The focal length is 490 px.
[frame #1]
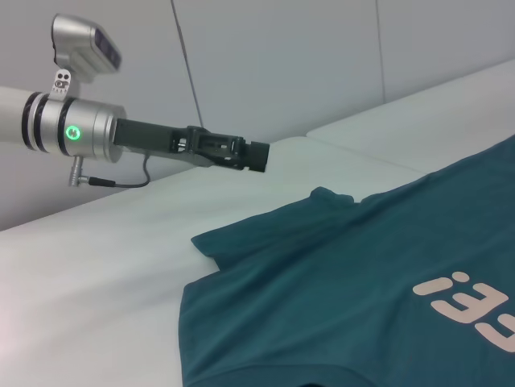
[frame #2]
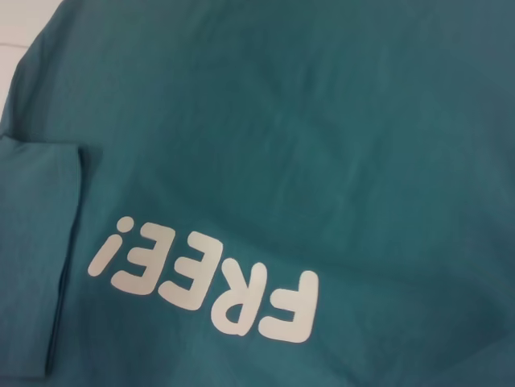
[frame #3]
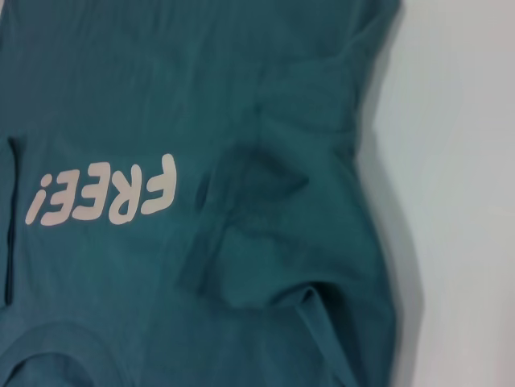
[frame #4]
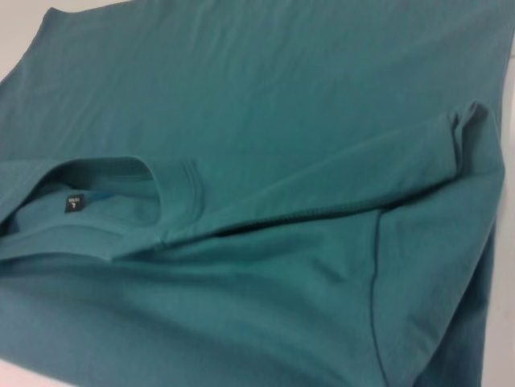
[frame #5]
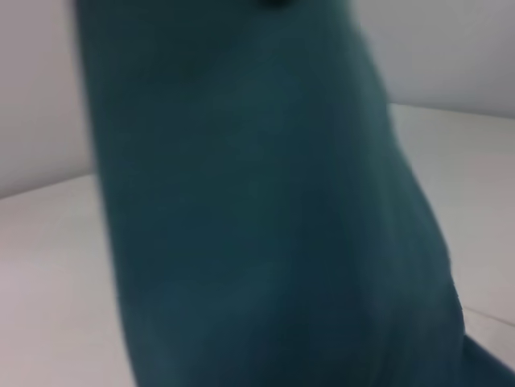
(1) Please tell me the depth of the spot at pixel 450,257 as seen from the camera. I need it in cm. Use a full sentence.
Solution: The spot at pixel 450,257 lies at roughly 43.8 cm from the camera.
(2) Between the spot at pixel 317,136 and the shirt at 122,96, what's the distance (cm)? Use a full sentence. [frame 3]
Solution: The vector from the spot at pixel 317,136 to the shirt at 122,96 has a length of 22.7 cm.
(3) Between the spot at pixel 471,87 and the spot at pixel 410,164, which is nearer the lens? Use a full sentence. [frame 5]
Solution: Of the spot at pixel 471,87 and the spot at pixel 410,164, the one nearer the lens is the spot at pixel 410,164.
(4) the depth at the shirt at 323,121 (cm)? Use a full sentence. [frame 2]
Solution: The camera sees the shirt at 323,121 at a depth of 37.0 cm.
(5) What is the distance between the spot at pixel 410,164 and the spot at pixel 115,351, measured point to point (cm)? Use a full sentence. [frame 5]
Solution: The 3D distance between the spot at pixel 410,164 and the spot at pixel 115,351 comes to 48.4 cm.
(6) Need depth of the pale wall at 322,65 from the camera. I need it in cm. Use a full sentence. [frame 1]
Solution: The camera is separated from the pale wall at 322,65 by 94.5 cm.
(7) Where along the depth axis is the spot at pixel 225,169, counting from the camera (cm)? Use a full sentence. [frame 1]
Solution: The camera's distance to the spot at pixel 225,169 comes out to 82.8 cm.
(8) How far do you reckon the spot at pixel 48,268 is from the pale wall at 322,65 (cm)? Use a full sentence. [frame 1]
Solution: A straight line from the spot at pixel 48,268 to the pale wall at 322,65 would be 61.2 cm long.
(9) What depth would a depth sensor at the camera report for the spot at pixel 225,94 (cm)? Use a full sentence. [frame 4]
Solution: From the lens, the spot at pixel 225,94 is about 40.4 cm away.
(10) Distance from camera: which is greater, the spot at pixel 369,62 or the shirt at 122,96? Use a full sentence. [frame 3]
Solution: As for the spot at pixel 369,62 and the shirt at 122,96, the farther away is the shirt at 122,96.
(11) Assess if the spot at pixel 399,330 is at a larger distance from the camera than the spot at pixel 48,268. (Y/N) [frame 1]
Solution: N
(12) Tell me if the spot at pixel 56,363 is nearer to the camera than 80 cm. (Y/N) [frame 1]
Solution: Y
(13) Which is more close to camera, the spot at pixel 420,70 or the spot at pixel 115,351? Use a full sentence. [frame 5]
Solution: Comparing the spot at pixel 420,70 with the spot at pixel 115,351, the nearer to the camera is the spot at pixel 115,351.
